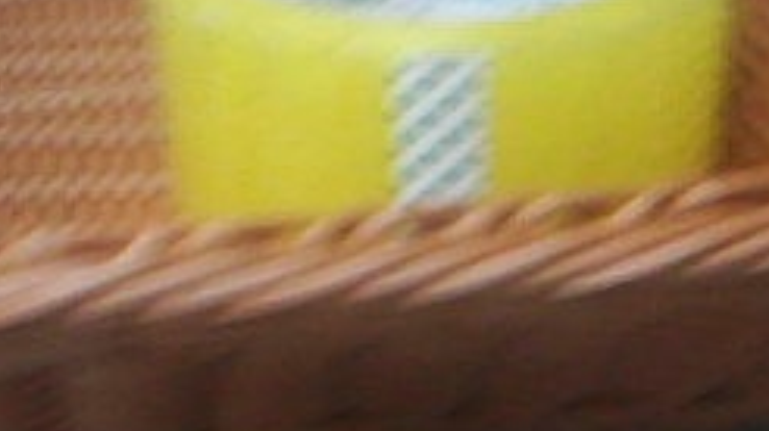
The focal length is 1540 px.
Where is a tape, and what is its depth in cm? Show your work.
Location: (439, 29)
Edges: (157, 53), (734, 6)
Span in pixels = √((734 − 157)² + (53 − 6)²) = 579 px
Actual span ≈ 10.4 cm
Distance from the camera = focal length × actual span ÷ span in pixels = 1540 × 10.4 ÷ 579 = 27.7 cm
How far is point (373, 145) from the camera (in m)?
0.256
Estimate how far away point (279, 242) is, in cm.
19.7
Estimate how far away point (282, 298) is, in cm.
19.2
